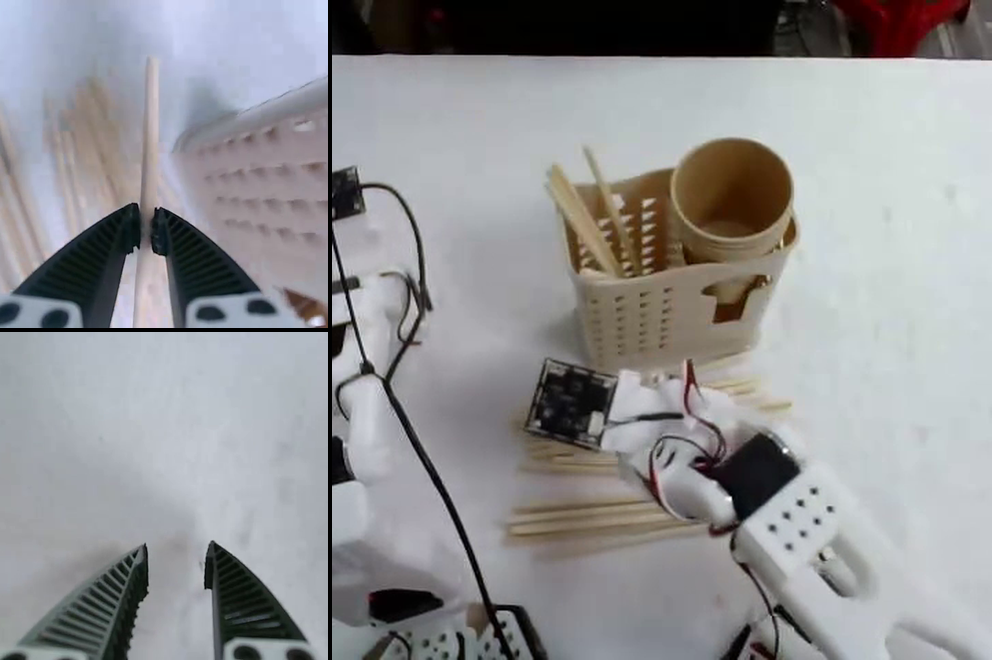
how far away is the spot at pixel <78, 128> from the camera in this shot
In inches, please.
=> approx. 7.7 inches
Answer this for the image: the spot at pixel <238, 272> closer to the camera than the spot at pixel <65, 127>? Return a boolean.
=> true
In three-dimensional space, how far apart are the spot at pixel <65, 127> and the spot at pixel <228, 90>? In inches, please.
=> approx. 4.8 inches
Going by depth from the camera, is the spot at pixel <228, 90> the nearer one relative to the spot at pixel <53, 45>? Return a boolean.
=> false
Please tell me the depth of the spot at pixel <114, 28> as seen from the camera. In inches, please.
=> approx. 8.0 inches
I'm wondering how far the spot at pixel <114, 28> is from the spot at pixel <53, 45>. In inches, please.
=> approx. 1.6 inches
